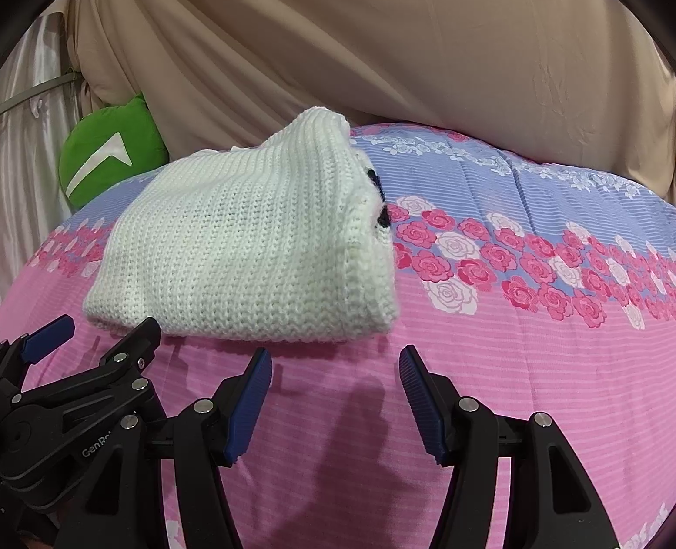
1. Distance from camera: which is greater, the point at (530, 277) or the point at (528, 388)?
point at (530, 277)
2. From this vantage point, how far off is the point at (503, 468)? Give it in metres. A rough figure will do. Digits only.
0.09
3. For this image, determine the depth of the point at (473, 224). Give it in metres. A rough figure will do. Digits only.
0.22
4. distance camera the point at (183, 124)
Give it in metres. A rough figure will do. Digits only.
0.45
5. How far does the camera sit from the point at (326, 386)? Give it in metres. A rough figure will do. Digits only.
0.13
